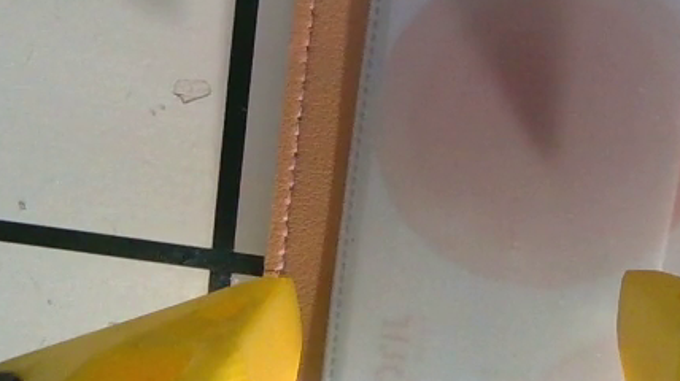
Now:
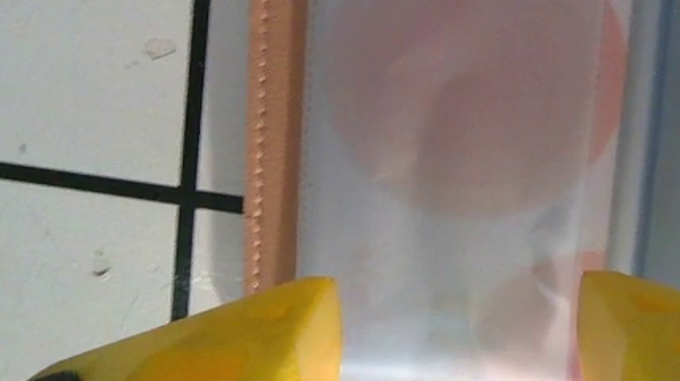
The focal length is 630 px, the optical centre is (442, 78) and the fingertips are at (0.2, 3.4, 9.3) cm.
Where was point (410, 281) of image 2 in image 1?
[459, 353]
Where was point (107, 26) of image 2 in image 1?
[129, 62]
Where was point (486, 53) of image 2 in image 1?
[562, 105]
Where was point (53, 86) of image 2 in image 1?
[61, 132]
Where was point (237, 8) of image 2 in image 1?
[280, 39]
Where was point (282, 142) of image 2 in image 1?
[320, 189]
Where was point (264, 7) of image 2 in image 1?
[308, 33]
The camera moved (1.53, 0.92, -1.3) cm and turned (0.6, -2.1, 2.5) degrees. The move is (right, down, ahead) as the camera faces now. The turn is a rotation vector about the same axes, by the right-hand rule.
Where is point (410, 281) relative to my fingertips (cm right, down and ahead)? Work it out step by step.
Same point in image 1: (459, 353)
Lens distortion: small
Without the rotation = (459, 353) rotated by (-0.6, 2.1, -2.5) degrees = (494, 360)
Parallax in x = 494 - 410 = 84 px
Pixels from centre = 494 - 442 = 52 px
Depth = (focal length · move right - pixels from centre · move ahead) / parallax = (630 · 1.53 - 52 · (-1.3)) / 84 = (963.9 - (-67.6)) / 84 = 1031.5 / 84 = 12.3 cm
Right of the camera = (x - centre x) · depth / focal length = (410 - 442) · 12.3 / 630 = -0.6 cm
Down from the camera = (y - centre y) · depth / focal length = (281 - 78) · 12.3 / 630 = 4.0 cm
From the fingertips = (right, down, depth) - fingertips = (-0.6, 4.0, 12.3) - (0.2, 3.4, 9.3) = (-0.8, 0.6, 3.0) cm
Between the fingers? no
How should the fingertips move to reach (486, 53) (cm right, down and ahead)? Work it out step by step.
Same point in image 1: (562, 105)
Lens distortion: small
Without the rotation = (562, 105) rotated by (-0.6, 2.1, -2.5) degrees = (587, 106)
Parallax in x = 587 - 486 = 101 px
Pixels from centre = 587 - 442 = 145 px
Depth = (focal length · move right - pixels from centre · move ahead) / parallax = (630 · 1.53 - 145 · (-1.3)) / 101 = (963.9 - (-188.5)) / 101 = 1152.4 / 101 = 11.4 cm
Right of the camera = (x - centre x) · depth / focal length = (486 - 442) · 11.4 / 630 = 0.8 cm
Down from the camera = (y - centre y) · depth / focal length = (53 - 78) · 11.4 / 630 = -0.5 cm
From the fingertips = (right, down, depth) - fingertips = (0.8, -0.5, 11.4) - (0.2, 3.4, 9.3) = (0.6, -3.9, 2.1) cm
Between the fingers? no
